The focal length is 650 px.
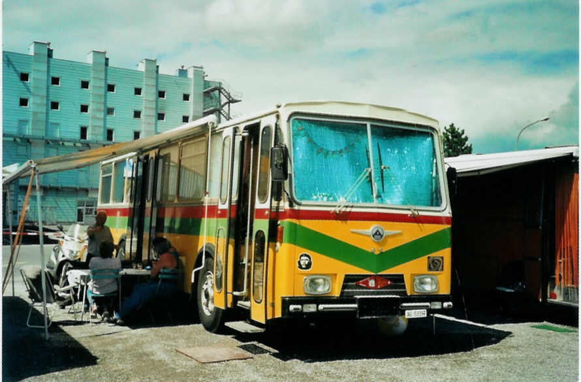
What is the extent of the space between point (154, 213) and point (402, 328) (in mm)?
5510

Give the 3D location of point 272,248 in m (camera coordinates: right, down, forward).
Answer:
(-0.22, 0.71, 8.06)

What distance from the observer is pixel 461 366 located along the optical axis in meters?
7.75

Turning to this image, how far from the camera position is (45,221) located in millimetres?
51969

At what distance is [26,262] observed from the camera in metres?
22.2

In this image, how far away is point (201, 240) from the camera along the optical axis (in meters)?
10.4

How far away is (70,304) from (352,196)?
673 cm

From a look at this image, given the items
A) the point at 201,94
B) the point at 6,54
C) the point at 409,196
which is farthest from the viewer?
the point at 201,94

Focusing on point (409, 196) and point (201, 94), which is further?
point (201, 94)

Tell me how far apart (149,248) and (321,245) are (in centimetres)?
587

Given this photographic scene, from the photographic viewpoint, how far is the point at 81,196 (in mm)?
56500

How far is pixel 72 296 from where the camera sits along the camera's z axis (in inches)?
435

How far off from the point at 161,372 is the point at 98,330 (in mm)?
3081

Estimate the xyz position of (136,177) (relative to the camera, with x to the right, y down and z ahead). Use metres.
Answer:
(-3.31, -0.30, 14.03)

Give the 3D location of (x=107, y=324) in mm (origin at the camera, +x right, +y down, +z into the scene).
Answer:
(-2927, 2139, 10414)

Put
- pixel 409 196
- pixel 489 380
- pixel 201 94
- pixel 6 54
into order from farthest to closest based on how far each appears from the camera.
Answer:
pixel 201 94 > pixel 6 54 > pixel 409 196 > pixel 489 380

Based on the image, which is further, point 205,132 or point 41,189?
point 41,189

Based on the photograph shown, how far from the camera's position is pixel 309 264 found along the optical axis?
779cm

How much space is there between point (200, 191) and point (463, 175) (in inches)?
178

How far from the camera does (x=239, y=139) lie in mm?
9359

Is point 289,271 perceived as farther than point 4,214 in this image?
No

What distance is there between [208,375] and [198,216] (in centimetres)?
378

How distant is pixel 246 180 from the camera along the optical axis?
9203 mm
